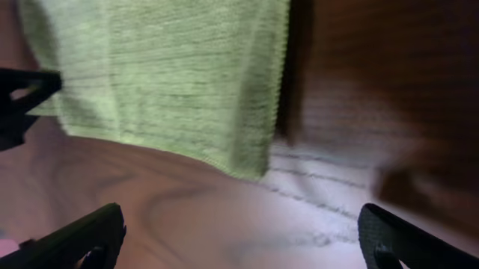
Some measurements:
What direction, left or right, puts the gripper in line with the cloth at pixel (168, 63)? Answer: left
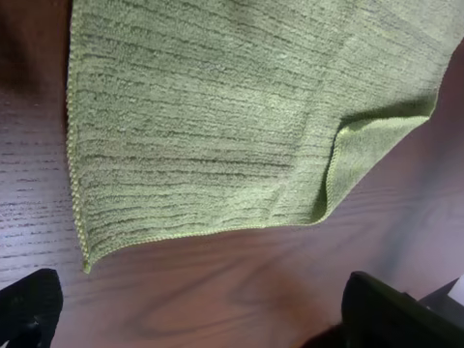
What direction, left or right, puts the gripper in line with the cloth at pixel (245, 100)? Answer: right
